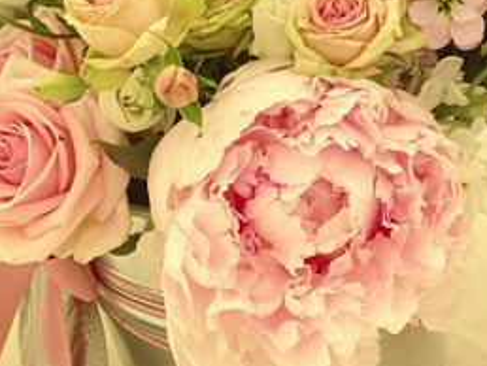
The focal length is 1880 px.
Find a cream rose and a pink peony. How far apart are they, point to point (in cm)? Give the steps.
Cream rose: pixel (344, 27), depth: about 65.7 cm
Pink peony: pixel (304, 231), depth: about 65.6 cm
Gap in the image plane: about 7.2 cm
Depth gap = 65.7 - 65.6 = 0.1 cm
Total distance = sqrt(gap in the image plane^2 + depth gap^2) = sqrt(7.2^2 + 0.1^2) = 7.2 cm
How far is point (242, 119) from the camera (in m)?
0.651
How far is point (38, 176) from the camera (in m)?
0.676
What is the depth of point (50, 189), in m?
0.681
